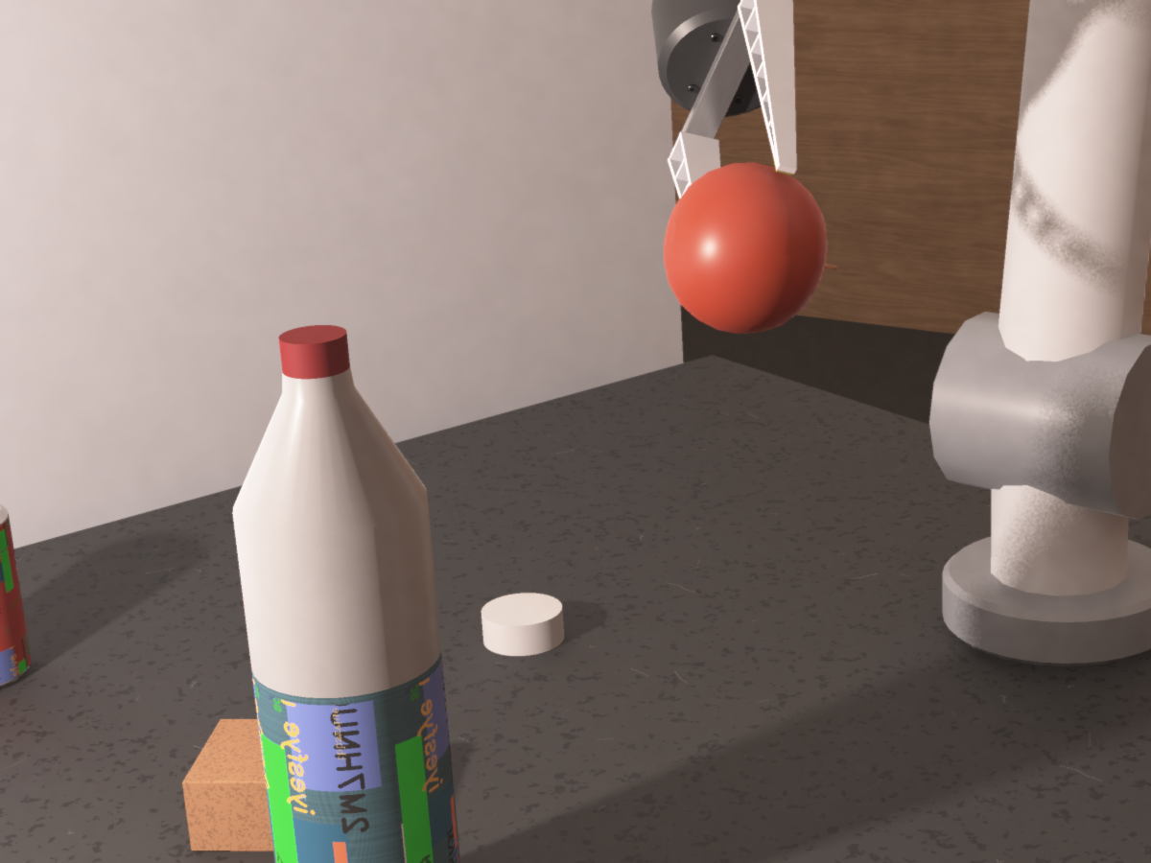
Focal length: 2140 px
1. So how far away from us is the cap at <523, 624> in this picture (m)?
1.35
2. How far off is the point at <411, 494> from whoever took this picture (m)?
0.96
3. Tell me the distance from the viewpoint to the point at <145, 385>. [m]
1.68
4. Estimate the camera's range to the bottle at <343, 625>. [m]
0.94
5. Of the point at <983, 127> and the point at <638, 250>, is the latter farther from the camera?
No
